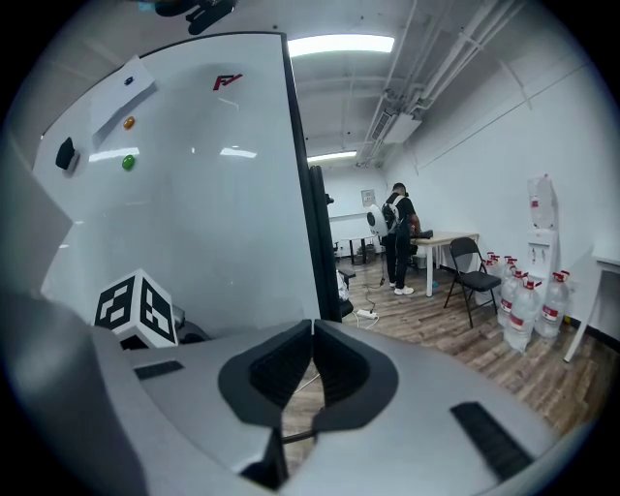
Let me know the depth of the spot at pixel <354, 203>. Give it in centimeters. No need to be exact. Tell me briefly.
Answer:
461 cm from the camera.
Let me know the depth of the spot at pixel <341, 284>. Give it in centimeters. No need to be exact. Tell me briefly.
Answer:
119 cm from the camera.
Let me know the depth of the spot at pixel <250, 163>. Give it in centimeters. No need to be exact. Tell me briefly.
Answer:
22 cm from the camera.
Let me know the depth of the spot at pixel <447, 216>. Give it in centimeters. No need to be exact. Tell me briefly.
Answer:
217 cm from the camera.
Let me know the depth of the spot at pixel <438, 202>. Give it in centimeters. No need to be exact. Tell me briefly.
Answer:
235 cm from the camera.
